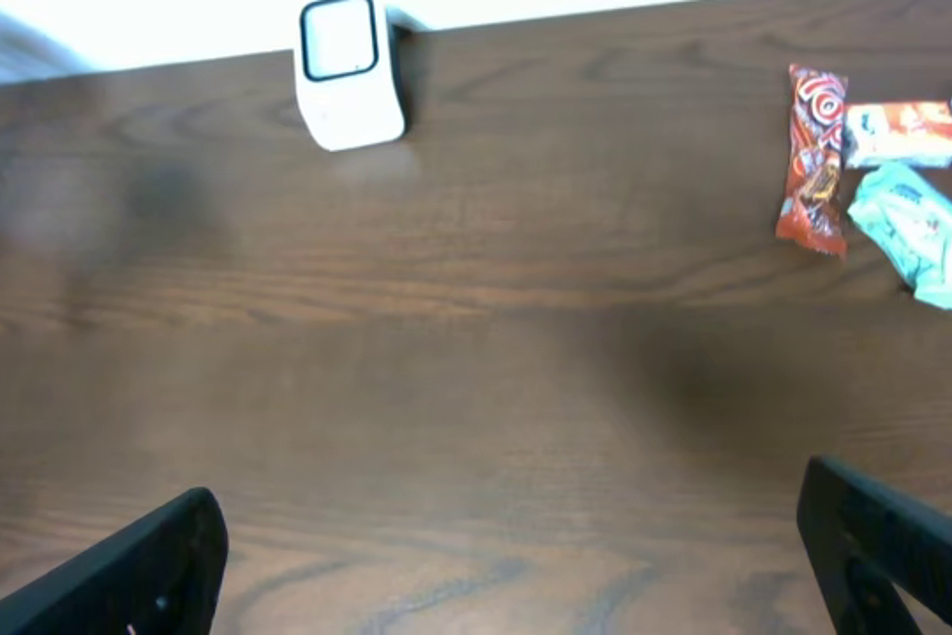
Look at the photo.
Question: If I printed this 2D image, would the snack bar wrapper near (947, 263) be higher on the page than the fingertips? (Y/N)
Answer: Y

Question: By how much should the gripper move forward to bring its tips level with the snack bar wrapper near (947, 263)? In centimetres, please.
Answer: 27.7 centimetres

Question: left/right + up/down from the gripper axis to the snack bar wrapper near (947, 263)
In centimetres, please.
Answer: Right by 29.1 centimetres, then down by 5.1 centimetres

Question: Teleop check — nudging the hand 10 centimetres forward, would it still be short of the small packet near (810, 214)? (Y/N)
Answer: Y

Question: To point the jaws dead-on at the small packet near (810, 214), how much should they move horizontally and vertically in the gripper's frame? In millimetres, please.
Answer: Right by 227 millimetres, then down by 33 millimetres

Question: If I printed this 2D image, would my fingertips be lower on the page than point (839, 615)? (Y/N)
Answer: N

